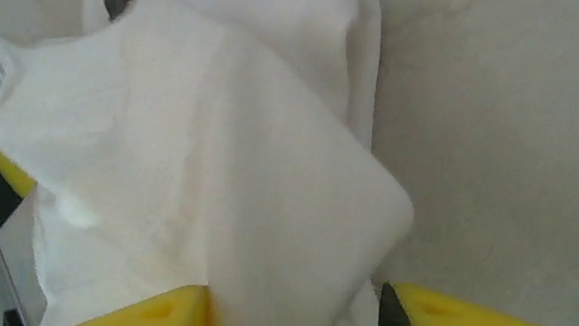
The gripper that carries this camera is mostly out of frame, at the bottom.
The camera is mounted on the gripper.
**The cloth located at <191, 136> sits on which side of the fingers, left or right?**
left

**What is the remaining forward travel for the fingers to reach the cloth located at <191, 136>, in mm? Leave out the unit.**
19

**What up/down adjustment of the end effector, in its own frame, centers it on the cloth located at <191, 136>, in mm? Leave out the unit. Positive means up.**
28

